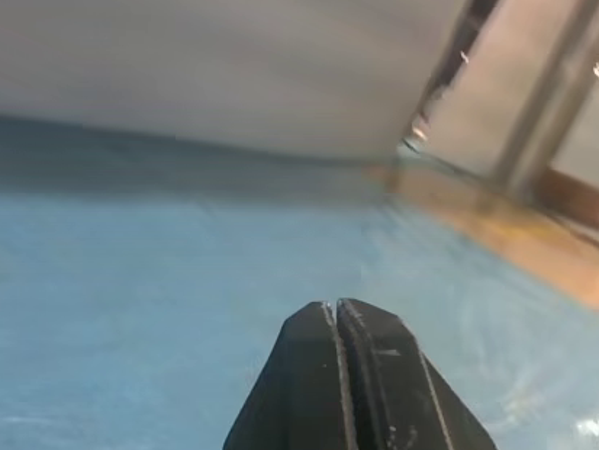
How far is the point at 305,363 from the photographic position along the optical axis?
75mm

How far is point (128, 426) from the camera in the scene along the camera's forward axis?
0.643ft

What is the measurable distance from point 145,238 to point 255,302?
0.086m

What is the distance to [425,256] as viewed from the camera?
532mm

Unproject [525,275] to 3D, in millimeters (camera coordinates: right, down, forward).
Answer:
(234, 53, 593)

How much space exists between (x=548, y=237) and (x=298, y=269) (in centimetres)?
57.0

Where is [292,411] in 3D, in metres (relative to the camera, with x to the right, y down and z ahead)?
(-0.001, 0.022, 0.066)

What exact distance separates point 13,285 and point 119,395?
86mm

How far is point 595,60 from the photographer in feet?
3.476

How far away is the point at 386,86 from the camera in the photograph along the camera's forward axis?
0.850m

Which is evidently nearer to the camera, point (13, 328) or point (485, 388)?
point (13, 328)

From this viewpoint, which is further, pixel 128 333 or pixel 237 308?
pixel 237 308

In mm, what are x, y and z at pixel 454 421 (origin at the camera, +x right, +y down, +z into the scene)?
(19, 24, 69)

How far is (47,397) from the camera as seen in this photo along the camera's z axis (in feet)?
0.642

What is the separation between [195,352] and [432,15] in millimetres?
723

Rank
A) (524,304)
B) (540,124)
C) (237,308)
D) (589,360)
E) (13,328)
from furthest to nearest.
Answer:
(540,124) → (524,304) → (589,360) → (237,308) → (13,328)

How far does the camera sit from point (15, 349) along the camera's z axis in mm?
214

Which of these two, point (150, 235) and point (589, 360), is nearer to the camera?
point (150, 235)

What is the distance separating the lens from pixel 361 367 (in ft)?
0.243

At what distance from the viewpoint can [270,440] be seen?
0.212 ft

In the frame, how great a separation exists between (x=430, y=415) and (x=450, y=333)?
1.077 ft

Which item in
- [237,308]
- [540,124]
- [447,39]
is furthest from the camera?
[540,124]

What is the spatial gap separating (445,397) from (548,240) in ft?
2.665
